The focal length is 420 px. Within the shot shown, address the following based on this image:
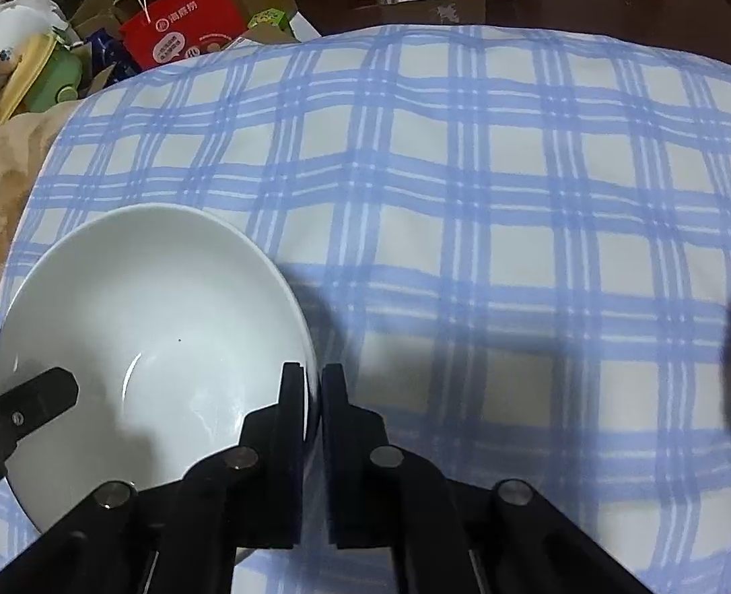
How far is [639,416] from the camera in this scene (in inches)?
5.35

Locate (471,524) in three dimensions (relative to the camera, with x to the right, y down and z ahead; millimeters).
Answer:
(21, 43, 69)

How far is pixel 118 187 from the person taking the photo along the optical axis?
0.23 m

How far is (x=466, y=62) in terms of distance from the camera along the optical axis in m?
0.20

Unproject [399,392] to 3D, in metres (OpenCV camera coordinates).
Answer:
(0.014, 0.037, 0.158)

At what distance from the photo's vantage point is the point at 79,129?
0.26 metres

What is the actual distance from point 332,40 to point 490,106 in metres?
0.12

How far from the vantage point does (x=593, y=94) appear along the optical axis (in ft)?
0.60

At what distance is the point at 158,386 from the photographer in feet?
0.54

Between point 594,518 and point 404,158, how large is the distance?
174 mm

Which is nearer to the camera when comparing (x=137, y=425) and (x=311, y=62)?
(x=137, y=425)

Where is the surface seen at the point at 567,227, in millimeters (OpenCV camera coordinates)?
(92, -29, 169)

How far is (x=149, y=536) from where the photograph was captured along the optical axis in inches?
2.39

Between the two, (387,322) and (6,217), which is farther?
(6,217)

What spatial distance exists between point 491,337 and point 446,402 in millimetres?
31

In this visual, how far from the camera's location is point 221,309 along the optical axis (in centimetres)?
15.8

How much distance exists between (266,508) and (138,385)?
0.411 feet

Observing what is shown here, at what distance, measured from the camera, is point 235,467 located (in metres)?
0.07

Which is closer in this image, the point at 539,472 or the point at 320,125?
the point at 539,472

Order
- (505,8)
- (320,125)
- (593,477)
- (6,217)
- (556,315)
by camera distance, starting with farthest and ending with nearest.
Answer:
1. (505,8)
2. (6,217)
3. (320,125)
4. (556,315)
5. (593,477)

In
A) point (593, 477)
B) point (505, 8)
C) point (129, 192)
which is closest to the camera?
point (593, 477)

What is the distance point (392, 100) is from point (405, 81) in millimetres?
16
